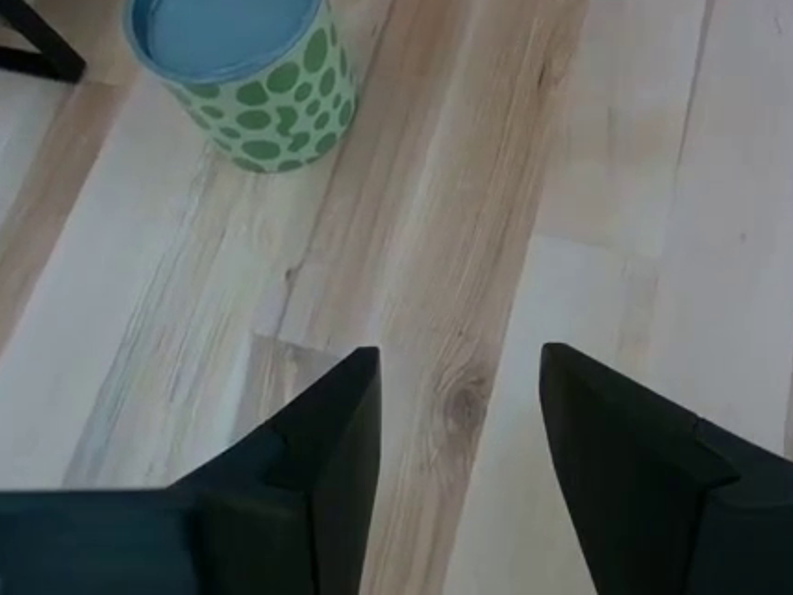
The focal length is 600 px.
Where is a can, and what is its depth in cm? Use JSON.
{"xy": [226, 19], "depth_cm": 19.1}
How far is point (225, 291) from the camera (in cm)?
21.8
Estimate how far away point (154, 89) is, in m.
0.251
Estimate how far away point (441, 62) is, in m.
0.237
